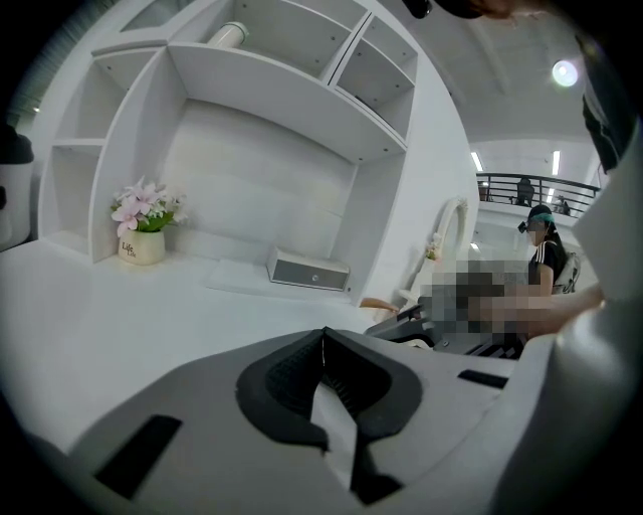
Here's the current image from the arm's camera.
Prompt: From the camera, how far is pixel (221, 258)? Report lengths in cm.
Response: about 44.0 centimeters

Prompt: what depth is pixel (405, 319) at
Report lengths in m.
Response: about 0.166 meters

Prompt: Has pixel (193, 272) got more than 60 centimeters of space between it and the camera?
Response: nope

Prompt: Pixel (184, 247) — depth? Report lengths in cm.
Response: about 38.2 centimeters

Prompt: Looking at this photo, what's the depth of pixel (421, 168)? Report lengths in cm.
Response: about 72.4 centimeters

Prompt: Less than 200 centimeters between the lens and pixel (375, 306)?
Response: yep

